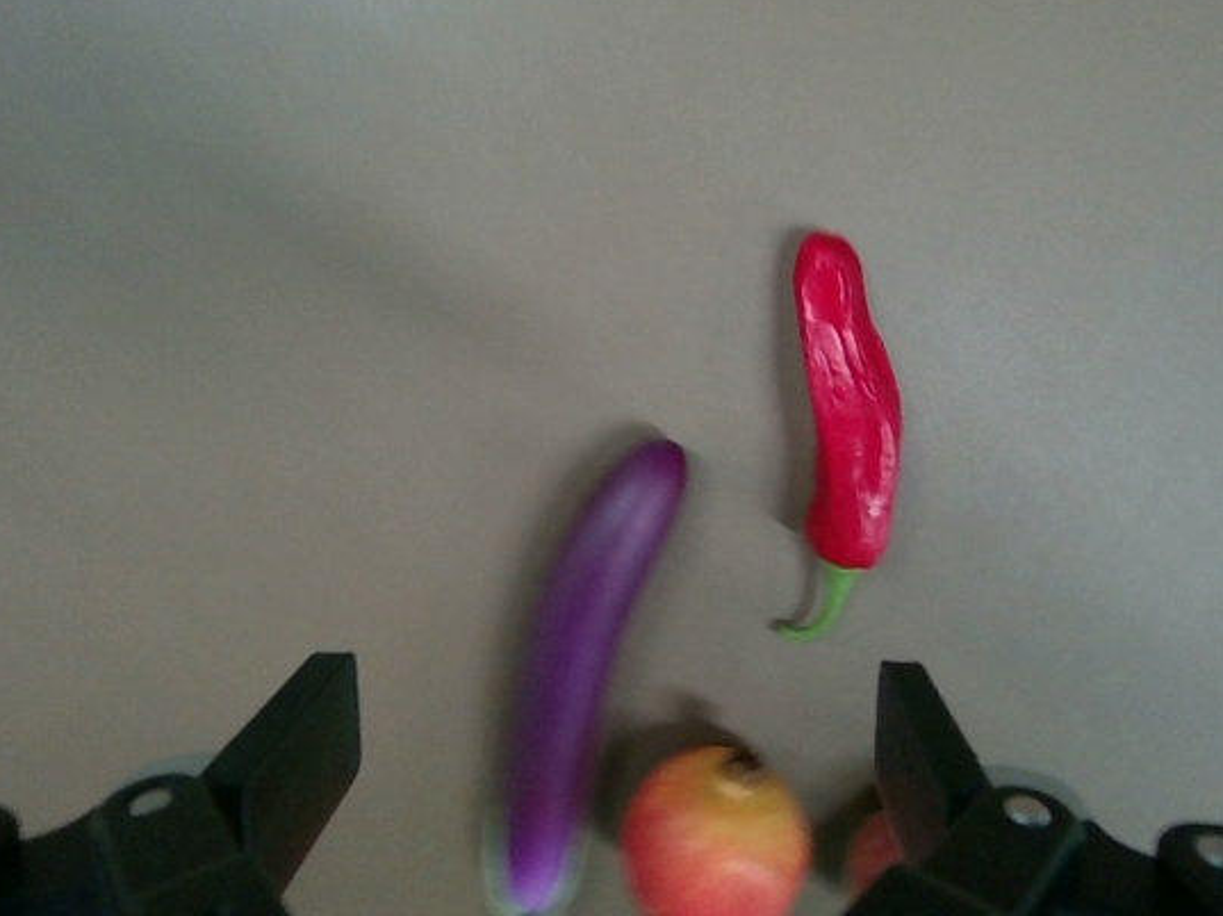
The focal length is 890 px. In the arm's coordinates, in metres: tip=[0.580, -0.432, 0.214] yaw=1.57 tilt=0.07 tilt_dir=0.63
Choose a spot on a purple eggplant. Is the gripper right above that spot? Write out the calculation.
Purple eggplant: pixel (609, 552)
Spot straight below the gripper: (627, 466)
Gap right in the image ≈ -0.009 m
Gap up in the image ≈ -0.032 m
Image right, in the arm's axes = (cos(yaw), sin(yaw)) = (cos(1.57), sin(1.57)) = (0.001, 1.000)
Image up, in the arm's axes = (-sin(yaw), cos(yaw)) = (-1.000, 0.001)
Move = gap right × image right + gap up × image up = -0.009 × (0.001, 1.000) + (-0.032) × (-1.000, 0.001) = (0.032, -0.009) m
Goal = tip + move = (0.580, -0.432) + (0.032, -0.009) = (0.612, -0.441) m
Distance to move = √(0.032² + (-0.009)²) = 0.033 m
Lined up (within 0.02 m)? 0.033 ≥ 0.02, so no
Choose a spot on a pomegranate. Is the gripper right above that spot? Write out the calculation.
Pomegranate: pixel (716, 830)
Spot straight below the gripper: (627, 466)
Gap right in the image ≈ 0.032 m
Gap up in the image ≈ -0.148 m
Image right, in the arm's axes = (cos(yaw), sin(yaw)) = (cos(1.57), sin(1.57)) = (0.001, 1.000)
Image up, in the arm's axes = (-sin(yaw), cos(yaw)) = (-1.000, 0.001)
Move = gap right × image right + gap up × image up = 0.032 × (0.001, 1.000) + (-0.148) × (-1.000, 0.001) = (0.148, 0.032) m
Goal = tip + move = (0.580, -0.432) + (0.148, 0.032) = (0.728, -0.400) m
Distance to move = √(0.148² + 0.032²) = 0.151 m
Lined up (within 0.02 m)? 0.151 ≥ 0.02, so no
